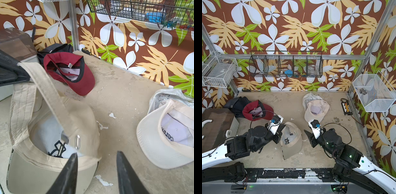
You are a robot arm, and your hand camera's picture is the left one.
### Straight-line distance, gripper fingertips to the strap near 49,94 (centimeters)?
8.1 centimeters in a straight line.

